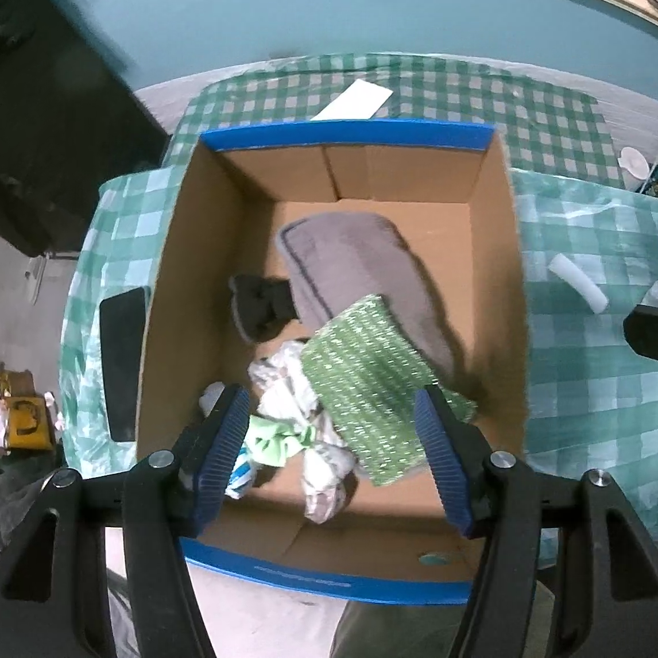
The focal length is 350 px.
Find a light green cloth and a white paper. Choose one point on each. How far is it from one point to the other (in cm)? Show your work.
Light green cloth: at (362, 368), depth ≈ 21.4 cm
White paper: at (362, 96), depth ≈ 75.7 cm
Offset across the image ≈ 53.9 cm
Depth offset = 75.7 - 21.4 = 54.3 cm
Distance = sqrt(offset across the image^2 + depth offset^2) = sqrt(53.9^2 + 54.3^2) = 76.5 cm
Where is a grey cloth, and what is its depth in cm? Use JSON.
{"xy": [340, 257], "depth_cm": 25.6}
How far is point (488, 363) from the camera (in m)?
0.23
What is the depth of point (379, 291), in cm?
24.2
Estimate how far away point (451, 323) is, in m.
0.28
